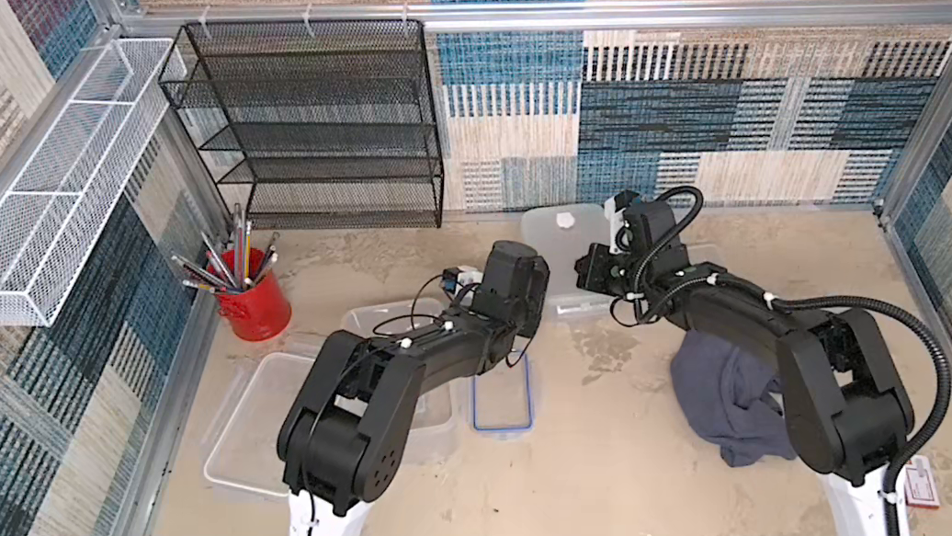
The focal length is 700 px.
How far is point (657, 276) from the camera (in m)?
0.85
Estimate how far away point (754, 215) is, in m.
1.24
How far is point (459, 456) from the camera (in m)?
0.95
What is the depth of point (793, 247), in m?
1.17
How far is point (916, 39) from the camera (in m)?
1.02
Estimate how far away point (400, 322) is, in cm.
77.6
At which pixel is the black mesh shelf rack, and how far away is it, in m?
(312, 118), 1.108 m
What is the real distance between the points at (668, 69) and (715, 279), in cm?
43.8
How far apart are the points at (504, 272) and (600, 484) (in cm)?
32.0
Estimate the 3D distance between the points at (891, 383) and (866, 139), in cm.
67.8
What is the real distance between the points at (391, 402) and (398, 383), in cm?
1.6
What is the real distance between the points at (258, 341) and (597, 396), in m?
0.53
